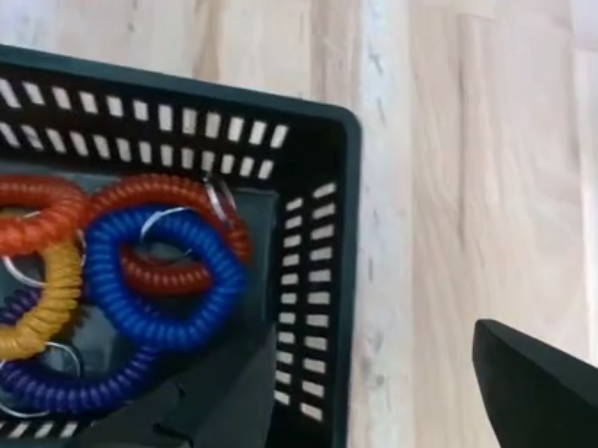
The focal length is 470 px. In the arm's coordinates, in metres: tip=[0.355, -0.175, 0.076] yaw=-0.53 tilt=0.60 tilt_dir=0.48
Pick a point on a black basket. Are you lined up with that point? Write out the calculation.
Black basket: pixel (312, 278)
Spot straight below the gripper: (339, 334)
Offset right in the image: about -0.001 m
Offset up in the image: about 0.018 m
Image right, in the arm's axes = (cos(yaw), sin(yaw)) = (cos(-0.53), sin(-0.53)) = (0.863, -0.506)
Image up, in the arm's axes = (-sin(yaw), cos(yaw)) = (0.506, 0.863)
Move = offset right * image right + offset up * image up = -0.001 * (0.863, -0.506) + 0.018 * (0.506, 0.863) = (0.008, 0.016) m
Target = tip + move = (0.355, -0.175) + (0.008, 0.016) = (0.363, -0.159) m
Length of the move = sqrt(0.008^2 + 0.016^2) = 0.018 m
Lined up (within 0.02 m)? 0.018 < 0.02, so yes
